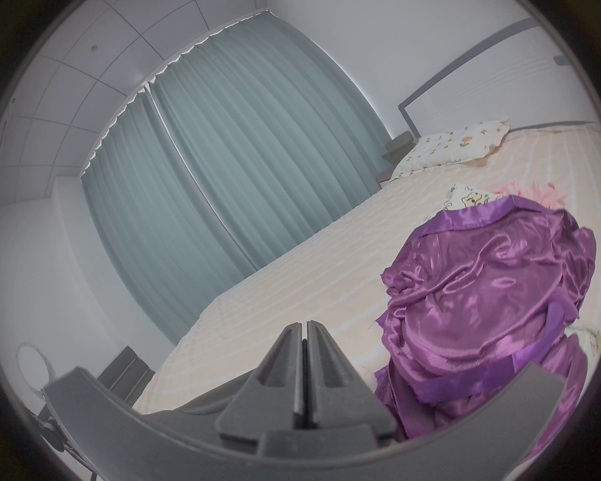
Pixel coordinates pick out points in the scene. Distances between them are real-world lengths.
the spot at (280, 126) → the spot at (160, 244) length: 1565 mm
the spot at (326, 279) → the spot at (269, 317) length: 195 mm
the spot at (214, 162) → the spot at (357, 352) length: 1508 mm
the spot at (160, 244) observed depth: 1296 mm
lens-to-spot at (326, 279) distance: 447 mm
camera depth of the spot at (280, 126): 1160 mm
